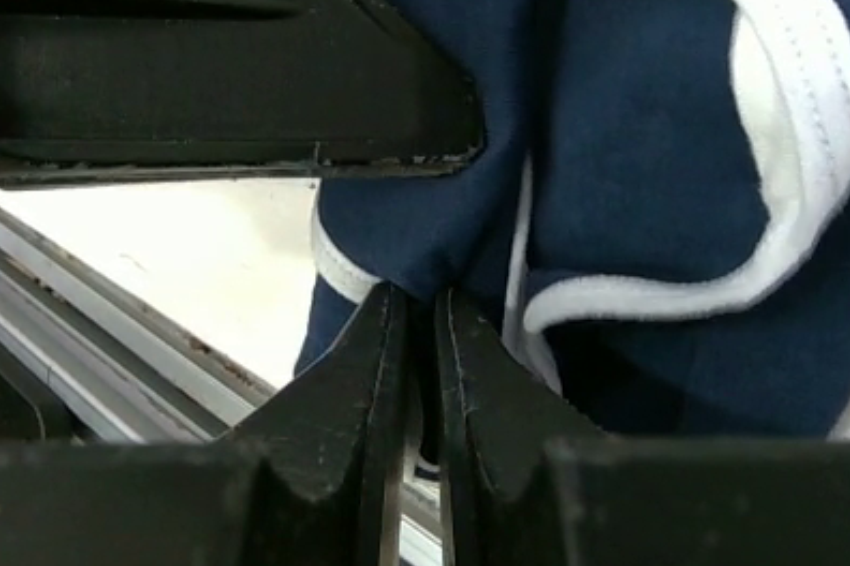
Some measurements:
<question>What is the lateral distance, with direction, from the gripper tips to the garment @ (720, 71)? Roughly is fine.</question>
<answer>4 cm right.</answer>
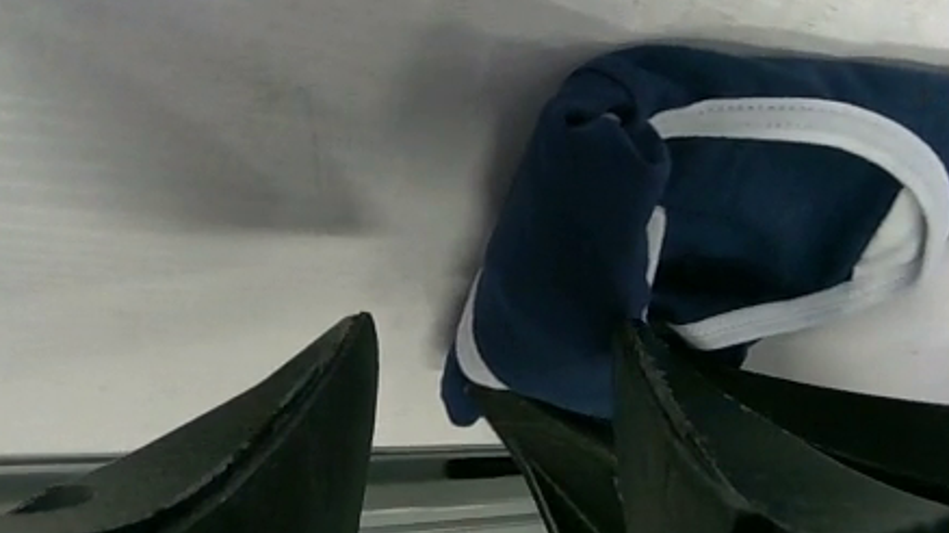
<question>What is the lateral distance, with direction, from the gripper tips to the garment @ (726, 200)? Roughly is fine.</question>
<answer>5 cm right.</answer>
